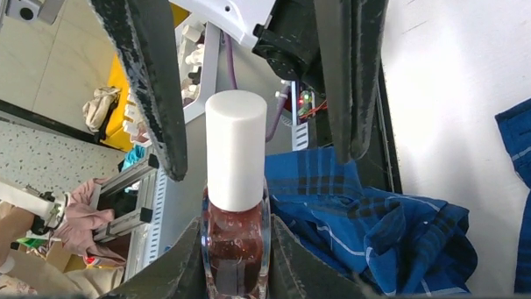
Straight-line distance, the nail polish bottle at pixel (236, 212) to the round white cap at pixel (236, 107): 0.03 metres.
From the viewpoint of this photo, the round white cap at pixel (236, 107) is 0.09 metres away.
Along its longest axis, the round white cap at pixel (236, 107) measures 0.03 metres.
Relative to the camera, the nail polish bottle at pixel (236, 212) sits at a depth of 0.11 metres.
